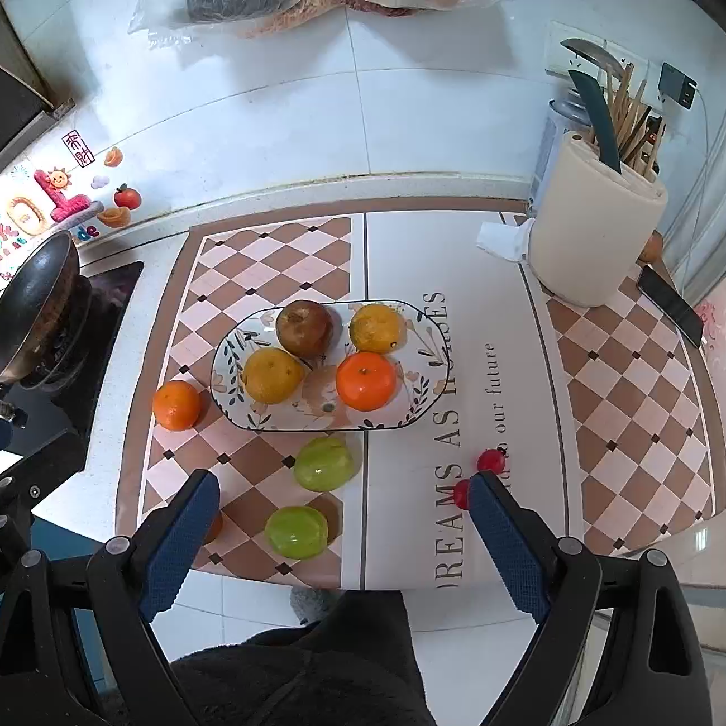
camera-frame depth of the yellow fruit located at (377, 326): 36.0 cm.
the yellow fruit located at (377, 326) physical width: 5.8 cm.
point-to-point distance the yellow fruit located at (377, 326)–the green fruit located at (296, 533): 22.3 cm.
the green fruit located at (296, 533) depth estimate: 29.9 cm.
